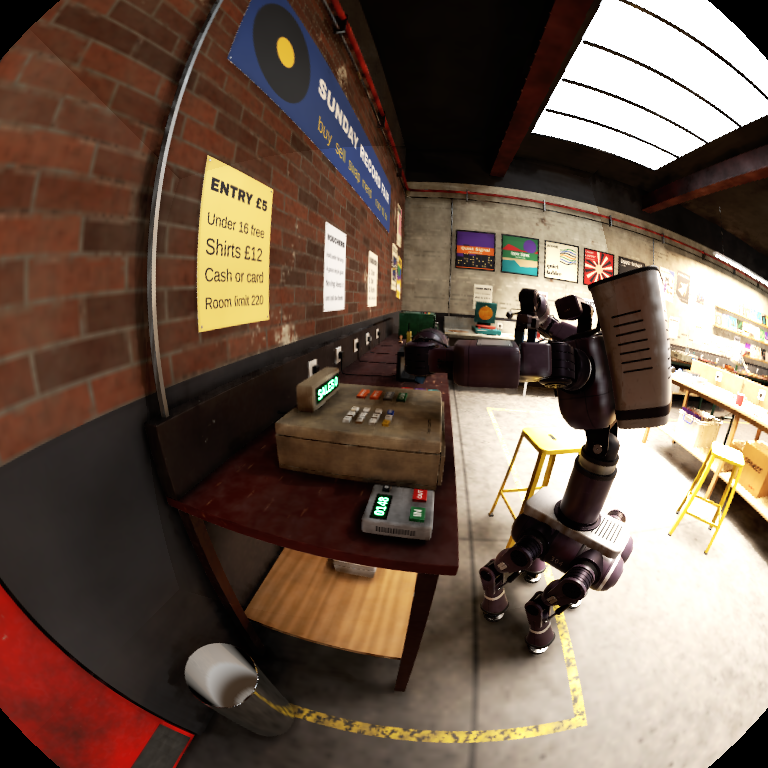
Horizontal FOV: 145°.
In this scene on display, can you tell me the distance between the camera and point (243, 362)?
886 mm

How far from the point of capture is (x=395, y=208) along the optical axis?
135.72 inches

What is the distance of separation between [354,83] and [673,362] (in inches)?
230.38

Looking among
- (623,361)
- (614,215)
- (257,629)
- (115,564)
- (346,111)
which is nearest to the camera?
(115,564)

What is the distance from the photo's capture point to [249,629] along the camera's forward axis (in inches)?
29.32

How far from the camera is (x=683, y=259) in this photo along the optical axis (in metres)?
3.425

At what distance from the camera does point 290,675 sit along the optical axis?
73.3cm

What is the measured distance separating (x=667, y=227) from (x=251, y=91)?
672.1 cm

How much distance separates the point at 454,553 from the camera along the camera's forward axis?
47.8cm

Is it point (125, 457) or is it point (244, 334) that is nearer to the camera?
point (125, 457)

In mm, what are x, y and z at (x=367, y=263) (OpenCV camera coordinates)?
(-134, -981, 2332)

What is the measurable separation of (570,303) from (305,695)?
163.1 centimetres

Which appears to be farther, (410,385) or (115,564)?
(410,385)

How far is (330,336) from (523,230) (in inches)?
162.35

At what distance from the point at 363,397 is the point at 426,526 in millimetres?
473

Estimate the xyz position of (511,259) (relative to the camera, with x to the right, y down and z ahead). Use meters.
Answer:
(2.025, -1.978, 4.242)

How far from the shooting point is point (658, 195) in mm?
2851

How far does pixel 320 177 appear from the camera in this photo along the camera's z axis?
4.025 ft

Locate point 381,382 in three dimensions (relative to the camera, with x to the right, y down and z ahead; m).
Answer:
(-0.013, -0.008, 1.545)

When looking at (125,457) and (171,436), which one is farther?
(171,436)

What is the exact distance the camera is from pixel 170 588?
1.693ft

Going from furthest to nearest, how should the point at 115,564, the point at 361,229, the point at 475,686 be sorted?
the point at 361,229 → the point at 475,686 → the point at 115,564

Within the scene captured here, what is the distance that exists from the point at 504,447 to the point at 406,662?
2.329m
